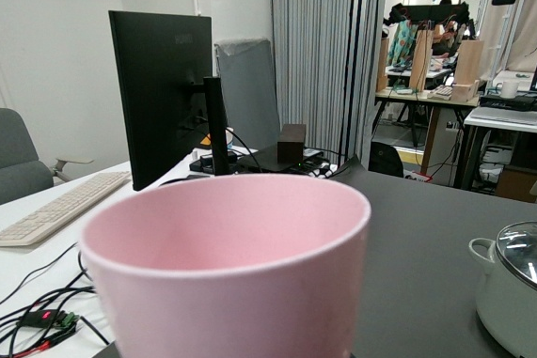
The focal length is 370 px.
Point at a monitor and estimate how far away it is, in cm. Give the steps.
Location: (164, 103)
Edges: (160, 14), (160, 177)
Apparent size = 177 - 14 = 163 px
True size ~ 33.0 cm
Depth = focal length * true size / apparent size = 370 * 33.0 / 163 = 74.9 cm
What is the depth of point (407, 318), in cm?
61.3
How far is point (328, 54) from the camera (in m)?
2.255
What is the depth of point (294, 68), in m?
2.411
